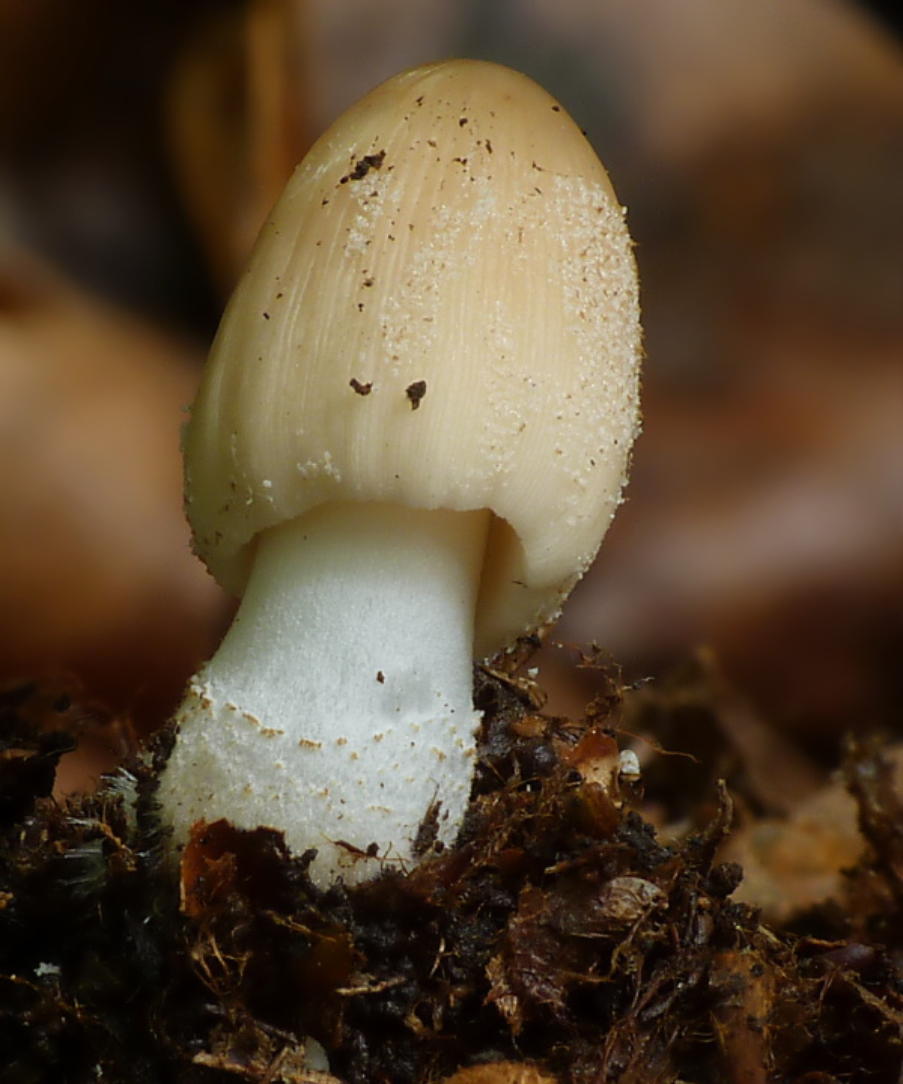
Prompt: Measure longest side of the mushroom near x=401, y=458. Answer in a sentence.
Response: The longest visible dimension of the mushroom near x=401, y=458 is 3.5 cm.

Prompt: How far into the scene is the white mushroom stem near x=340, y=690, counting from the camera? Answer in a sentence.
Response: Seen from the camera, the white mushroom stem near x=340, y=690 lies at a depth of 7.3 cm.

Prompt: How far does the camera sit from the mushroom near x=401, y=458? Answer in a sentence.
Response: The mushroom near x=401, y=458 sits 6.9 cm from the camera.

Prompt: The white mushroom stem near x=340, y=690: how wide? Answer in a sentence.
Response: Side to side, the width of the white mushroom stem near x=340, y=690 is about 1.2 cm.

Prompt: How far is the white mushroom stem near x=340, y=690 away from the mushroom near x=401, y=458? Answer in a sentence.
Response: In the real scene, the white mushroom stem near x=340, y=690 and the mushroom near x=401, y=458 are separated by 1.1 cm, point to point.

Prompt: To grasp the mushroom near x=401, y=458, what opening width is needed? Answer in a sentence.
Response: The width of the mushroom near x=401, y=458 is 1.9 cm.

